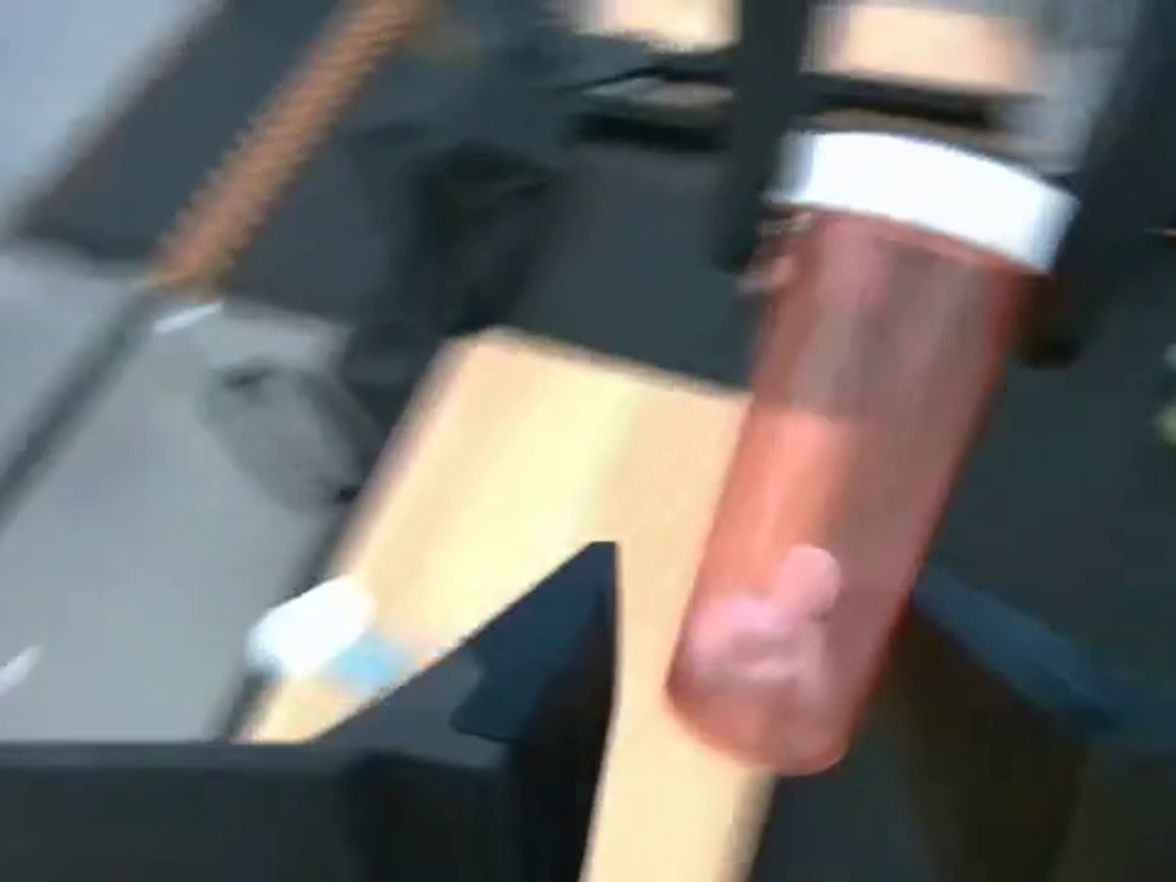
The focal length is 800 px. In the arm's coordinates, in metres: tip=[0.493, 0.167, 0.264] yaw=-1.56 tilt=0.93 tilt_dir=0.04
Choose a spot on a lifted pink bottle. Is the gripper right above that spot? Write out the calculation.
Lifted pink bottle: at (836, 491)
Where the gripper would land: (733, 587)
Error right in the image ≈ 0.009 m
Error up in the image ≈ -0.004 m
Image right, in the arm's axes = (cos(yaw), sin(yaw)) = (cos(-1.56), sin(-1.56)) = (0.011, -1.000)
Image up, in the arm's axes = (-sin(yaw), cos(yaw)) = (1.000, 0.011)
Move = error right * image right + error up * image up = 0.009 * (0.011, -1.000) + (-0.004) * (1.000, 0.011) = (-0.004, -0.009) m
Goal = tip + move = (0.493, 0.167) + (-0.004, -0.009) = (0.489, 0.158) m
Distance to move = sqrt((-0.004)^2 + (-0.009)^2) = 0.010 m
Lined up (within 0.02 m)? 0.010 < 0.02, so yes
